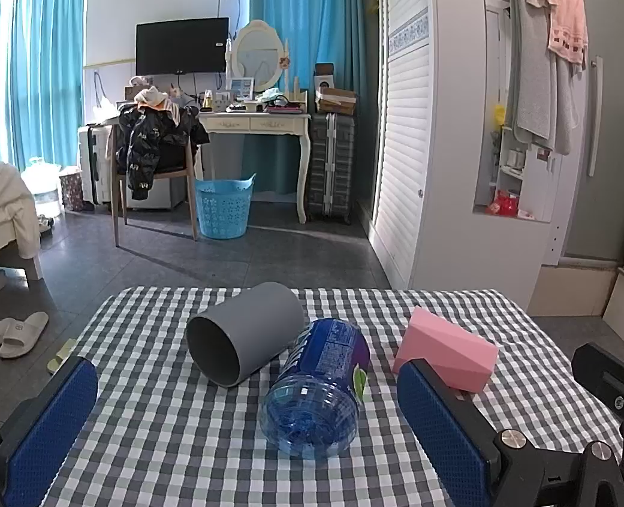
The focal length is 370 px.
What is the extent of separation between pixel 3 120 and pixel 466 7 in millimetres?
3727

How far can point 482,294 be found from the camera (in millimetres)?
517

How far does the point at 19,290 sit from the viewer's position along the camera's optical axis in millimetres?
1280

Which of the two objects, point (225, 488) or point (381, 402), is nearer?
point (225, 488)

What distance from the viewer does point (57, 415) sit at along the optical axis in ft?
0.222

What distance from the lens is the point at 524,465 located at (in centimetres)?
6.0

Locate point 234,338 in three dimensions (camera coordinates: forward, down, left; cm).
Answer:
(28.7, 6.9, 6.2)

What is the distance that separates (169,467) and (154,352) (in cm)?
14.4

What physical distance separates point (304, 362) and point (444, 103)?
1.124m

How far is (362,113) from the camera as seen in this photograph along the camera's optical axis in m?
2.376

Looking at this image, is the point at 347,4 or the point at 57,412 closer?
the point at 57,412

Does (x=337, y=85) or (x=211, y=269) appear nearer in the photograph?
(x=211, y=269)

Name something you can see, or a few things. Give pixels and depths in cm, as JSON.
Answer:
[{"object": "grey cup", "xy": [244, 341], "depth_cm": 29.5}, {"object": "checked tablecloth", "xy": [199, 494], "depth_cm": 20.4}, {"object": "blue plastic bottle", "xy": [316, 394], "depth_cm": 23.4}]

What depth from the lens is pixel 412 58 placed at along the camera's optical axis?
135.5 cm

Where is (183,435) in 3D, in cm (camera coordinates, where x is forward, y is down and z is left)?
(25.2, 14.4, 9.6)

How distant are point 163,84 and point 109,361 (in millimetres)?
2725

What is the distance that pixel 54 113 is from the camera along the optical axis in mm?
2543

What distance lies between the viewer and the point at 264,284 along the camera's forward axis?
0.365 meters
